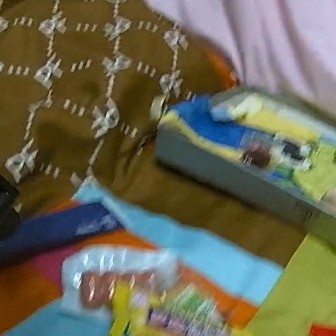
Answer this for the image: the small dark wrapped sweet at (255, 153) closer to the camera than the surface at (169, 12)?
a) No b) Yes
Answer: b)
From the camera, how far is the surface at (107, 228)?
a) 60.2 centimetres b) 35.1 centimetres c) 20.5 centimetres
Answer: b)
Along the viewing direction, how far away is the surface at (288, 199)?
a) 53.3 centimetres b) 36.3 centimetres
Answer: b)
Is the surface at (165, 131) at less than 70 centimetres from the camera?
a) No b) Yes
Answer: b)
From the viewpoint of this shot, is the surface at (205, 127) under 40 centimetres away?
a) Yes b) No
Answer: b)
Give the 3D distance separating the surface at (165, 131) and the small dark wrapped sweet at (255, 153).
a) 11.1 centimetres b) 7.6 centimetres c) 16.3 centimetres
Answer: a)
